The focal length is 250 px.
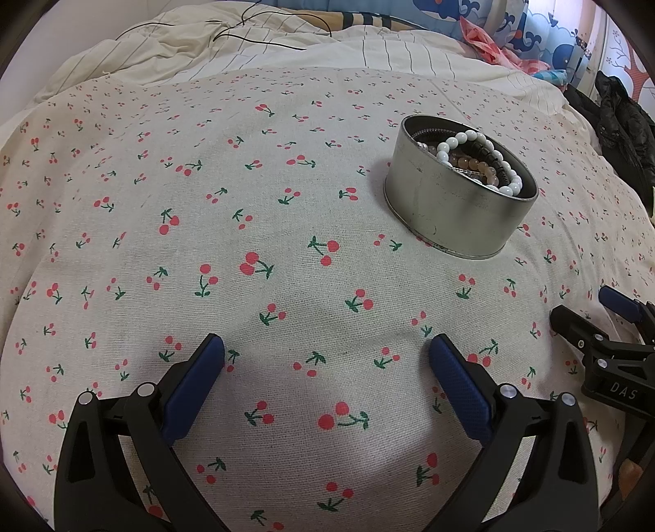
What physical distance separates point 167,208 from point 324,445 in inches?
6.01

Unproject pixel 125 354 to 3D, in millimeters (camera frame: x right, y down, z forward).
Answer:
(-97, 42, 89)

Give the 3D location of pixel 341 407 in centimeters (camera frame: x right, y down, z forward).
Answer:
(0.6, 5.4, 8.6)

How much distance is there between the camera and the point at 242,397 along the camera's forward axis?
0.281ft

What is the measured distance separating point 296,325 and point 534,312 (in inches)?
5.31

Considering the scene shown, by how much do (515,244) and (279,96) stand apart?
25.8 cm

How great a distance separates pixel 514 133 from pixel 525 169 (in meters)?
0.219

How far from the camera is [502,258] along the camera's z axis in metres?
0.128

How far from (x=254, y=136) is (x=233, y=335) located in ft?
0.505

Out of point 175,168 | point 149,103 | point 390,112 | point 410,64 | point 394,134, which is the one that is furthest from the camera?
point 410,64

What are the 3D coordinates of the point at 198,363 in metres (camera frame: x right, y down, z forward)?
(-0.047, 0.035, 0.079)

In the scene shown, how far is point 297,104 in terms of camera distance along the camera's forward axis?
0.711 feet

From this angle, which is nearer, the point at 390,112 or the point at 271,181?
the point at 271,181

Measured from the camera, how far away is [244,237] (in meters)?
0.124

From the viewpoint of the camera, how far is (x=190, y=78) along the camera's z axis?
32.5cm

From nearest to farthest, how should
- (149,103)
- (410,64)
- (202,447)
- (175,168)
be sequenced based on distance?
1. (202,447)
2. (175,168)
3. (149,103)
4. (410,64)

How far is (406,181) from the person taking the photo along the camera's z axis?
0.127m

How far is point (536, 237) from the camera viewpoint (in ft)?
0.457

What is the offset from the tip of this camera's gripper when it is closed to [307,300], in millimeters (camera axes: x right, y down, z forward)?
(-8, -20, -21)

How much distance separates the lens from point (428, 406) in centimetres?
8.6

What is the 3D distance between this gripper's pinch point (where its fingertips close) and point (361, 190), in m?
0.085

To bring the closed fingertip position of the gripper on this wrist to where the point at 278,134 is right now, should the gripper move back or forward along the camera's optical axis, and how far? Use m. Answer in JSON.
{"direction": "forward", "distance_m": 0.049}

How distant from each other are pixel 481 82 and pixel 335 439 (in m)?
0.718

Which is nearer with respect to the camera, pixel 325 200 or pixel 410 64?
pixel 325 200

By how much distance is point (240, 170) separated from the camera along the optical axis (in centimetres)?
15.1

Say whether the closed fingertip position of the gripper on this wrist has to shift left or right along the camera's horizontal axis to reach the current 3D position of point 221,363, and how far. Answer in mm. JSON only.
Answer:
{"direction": "left", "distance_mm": 42}

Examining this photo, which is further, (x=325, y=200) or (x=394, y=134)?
(x=394, y=134)
